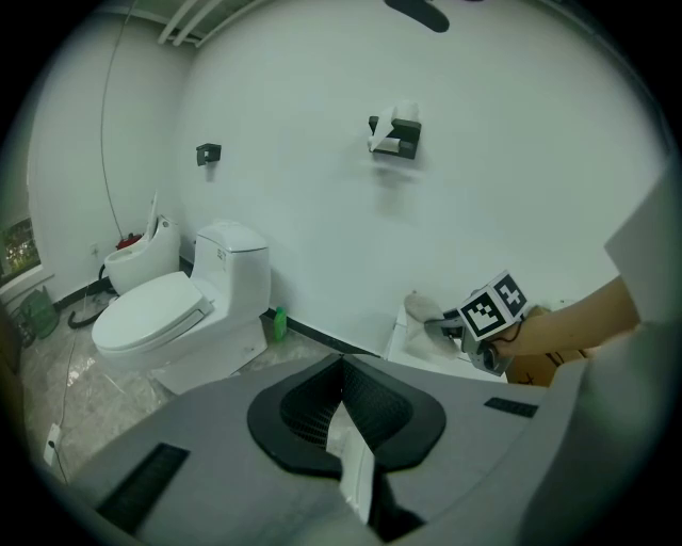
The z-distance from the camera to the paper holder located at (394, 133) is 41.4 cm.
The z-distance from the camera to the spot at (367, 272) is 70.0 cm.
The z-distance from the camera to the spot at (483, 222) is 46.9 cm.
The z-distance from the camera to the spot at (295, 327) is 97.6 cm.
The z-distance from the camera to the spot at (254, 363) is 73.2 cm.
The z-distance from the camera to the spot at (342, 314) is 82.2 cm.
